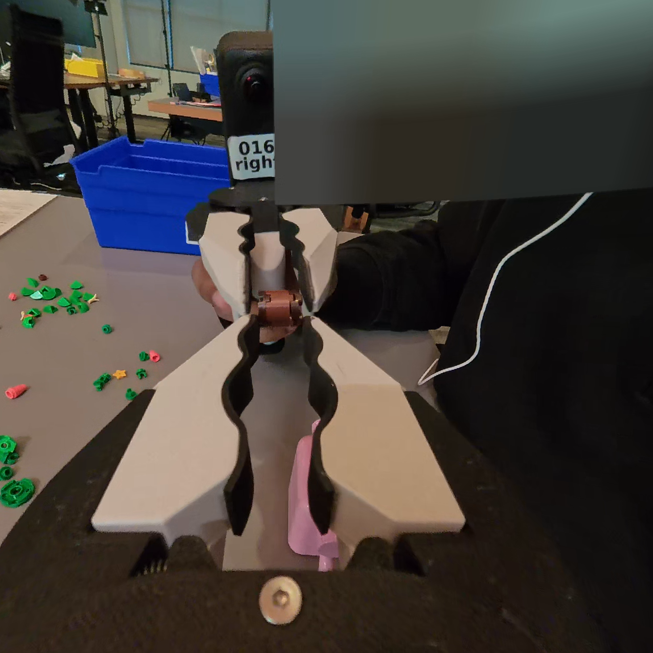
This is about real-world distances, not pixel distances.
Pixel 578,288 is how far from pixel 152,252?
45.3 centimetres
Could you figure out which of pixel 545,409 and pixel 12,74 is farther away?
Pixel 12,74
What's the camera's distance to pixel 152,252?
46.7 centimetres
Compared with pixel 460,426, is pixel 578,288 farther from the camera?
No
Out of pixel 534,311 and pixel 44,41, which is closer in?
Pixel 534,311
Between pixel 545,409 and pixel 534,311, what's the distance?
6.3 centimetres
